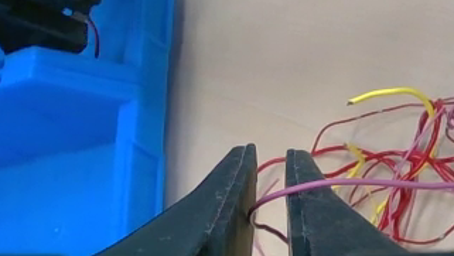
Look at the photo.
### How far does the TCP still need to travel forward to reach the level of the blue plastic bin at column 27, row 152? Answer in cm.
16.7

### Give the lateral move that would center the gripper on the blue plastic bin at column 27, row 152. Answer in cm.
20.9 to the left

